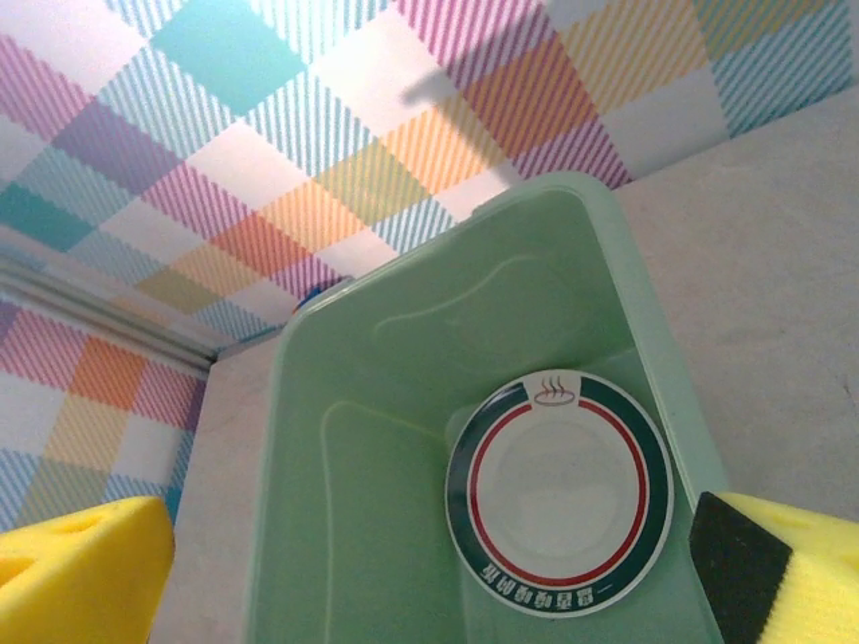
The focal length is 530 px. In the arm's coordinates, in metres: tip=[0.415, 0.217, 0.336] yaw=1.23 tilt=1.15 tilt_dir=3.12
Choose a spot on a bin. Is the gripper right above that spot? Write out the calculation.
Bin: at (349, 537)
Where the gripper would land: (741, 626)
Error right in the image ≈ -0.197 m
Error up in the image ≈ 0.054 m
Image right, in the arm's axes = (cos(yaw), sin(yaw)) = (cos(1.23), sin(1.23)) = (0.334, 0.942)
Image up, in the arm's axes = (-sin(yaw), cos(yaw)) = (-0.942, 0.334)
Move = error right * image right + error up * image up = -0.197 * (0.334, 0.942) + 0.054 * (-0.942, 0.334) = (-0.117, -0.168) m
Goal = tip + move = (0.415, 0.217) + (-0.117, -0.168) = (0.298, 0.049) m
Distance to move = sqrt((-0.117)^2 + (-0.168)^2) = 0.205 m
Lined up (within 0.02 m)? 0.205 >= 0.02, so no
